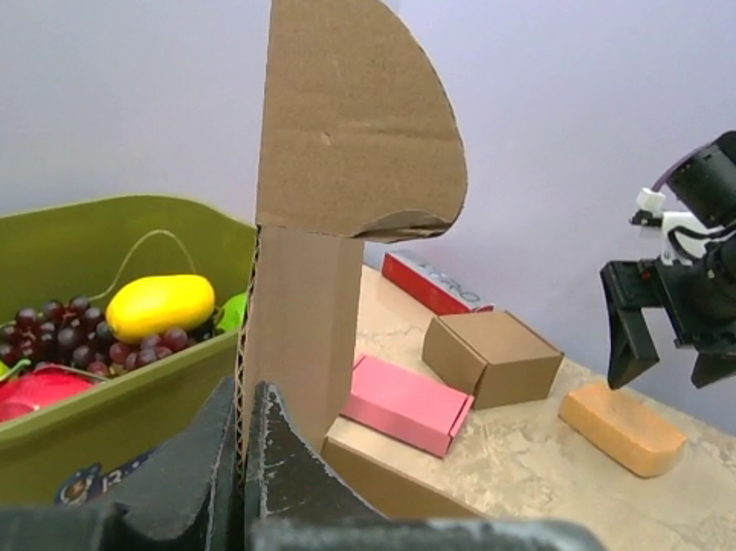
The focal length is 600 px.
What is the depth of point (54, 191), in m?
0.593
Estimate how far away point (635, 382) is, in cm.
77.6
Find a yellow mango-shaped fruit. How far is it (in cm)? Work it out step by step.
Location: (154, 304)
Edge pixels: (106, 318), (214, 292)
Apparent size = √((214 - 106)² + (318 - 292)²) = 111 px
Actual size ≈ 10.6 cm
Depth = focal length × actual size / apparent size = 600 × 10.6 / 111 = 57.3 cm
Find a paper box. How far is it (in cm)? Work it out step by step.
Location: (361, 164)
Edge pixels: (256, 206), (451, 224)
Apparent size = √((451 - 256)² + (224 - 206)²) = 196 px
Actual size ≈ 3.9 cm
Depth = focal length × actual size / apparent size = 600 × 3.9 / 196 = 11.9 cm
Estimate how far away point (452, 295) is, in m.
0.816
